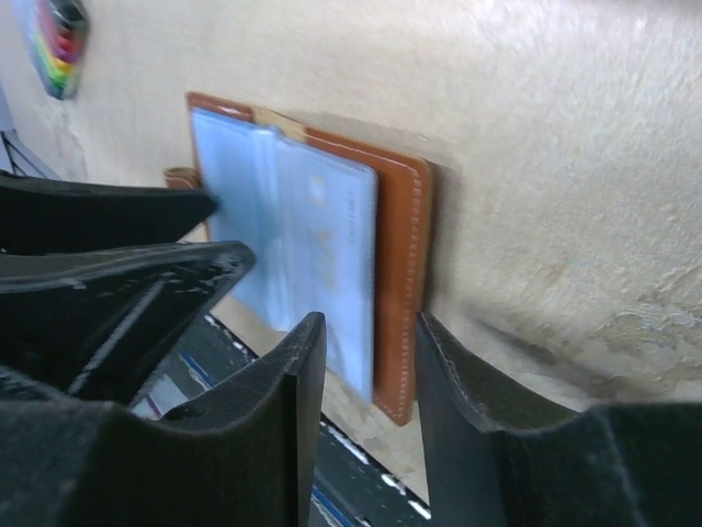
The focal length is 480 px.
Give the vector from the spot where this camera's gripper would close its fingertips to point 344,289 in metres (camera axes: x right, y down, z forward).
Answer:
(-0.008, -0.008, 0.025)

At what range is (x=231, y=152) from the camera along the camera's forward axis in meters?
0.209

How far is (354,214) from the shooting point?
0.156 m

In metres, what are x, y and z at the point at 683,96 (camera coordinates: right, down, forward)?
(0.067, -0.034, 0.092)

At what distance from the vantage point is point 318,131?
0.563 feet

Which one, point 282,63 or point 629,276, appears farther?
point 282,63

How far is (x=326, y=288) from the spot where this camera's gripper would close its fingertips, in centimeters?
3.8

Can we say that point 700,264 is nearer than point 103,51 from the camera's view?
Yes

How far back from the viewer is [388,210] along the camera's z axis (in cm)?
14.9

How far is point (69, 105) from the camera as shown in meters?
0.399

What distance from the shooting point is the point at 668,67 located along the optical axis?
9.3cm

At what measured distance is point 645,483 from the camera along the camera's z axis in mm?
29

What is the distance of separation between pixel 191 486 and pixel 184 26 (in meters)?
0.229

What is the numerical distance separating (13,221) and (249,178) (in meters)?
0.095

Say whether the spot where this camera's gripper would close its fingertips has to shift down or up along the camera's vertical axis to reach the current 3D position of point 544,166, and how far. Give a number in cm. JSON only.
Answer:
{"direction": "up", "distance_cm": 4.2}

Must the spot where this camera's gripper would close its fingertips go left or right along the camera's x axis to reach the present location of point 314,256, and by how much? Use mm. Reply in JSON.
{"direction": "left", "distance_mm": 20}

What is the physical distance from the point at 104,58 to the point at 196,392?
0.796 feet

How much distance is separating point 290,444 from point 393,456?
146 millimetres

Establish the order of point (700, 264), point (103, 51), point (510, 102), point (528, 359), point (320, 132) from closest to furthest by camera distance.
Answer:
point (700, 264) → point (510, 102) → point (528, 359) → point (320, 132) → point (103, 51)

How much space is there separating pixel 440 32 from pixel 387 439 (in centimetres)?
16.6

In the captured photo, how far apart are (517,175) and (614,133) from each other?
0.087ft

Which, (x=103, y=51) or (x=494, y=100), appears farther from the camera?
(x=103, y=51)

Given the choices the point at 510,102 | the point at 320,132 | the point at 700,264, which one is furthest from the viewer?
the point at 320,132

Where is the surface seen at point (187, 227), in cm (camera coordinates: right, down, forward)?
(-7.9, -1.7, 23.4)

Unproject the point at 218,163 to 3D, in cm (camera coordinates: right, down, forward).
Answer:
(-6.0, -4.6, 22.2)

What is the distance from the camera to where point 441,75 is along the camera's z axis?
133mm

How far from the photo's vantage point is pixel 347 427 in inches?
9.31
